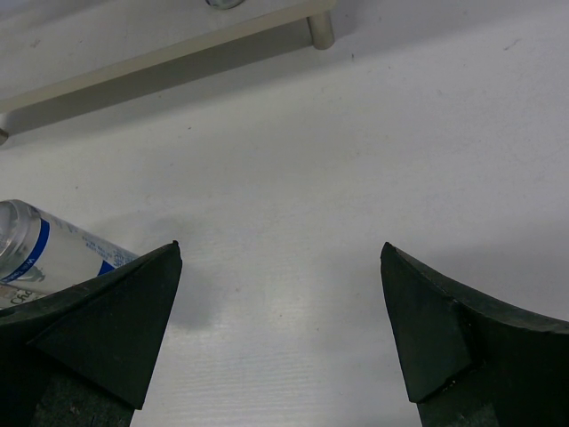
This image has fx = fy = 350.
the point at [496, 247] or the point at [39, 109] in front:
the point at [496, 247]
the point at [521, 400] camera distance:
6.1 centimeters
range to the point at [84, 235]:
25.5 centimeters
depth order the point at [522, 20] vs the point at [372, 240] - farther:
the point at [522, 20]
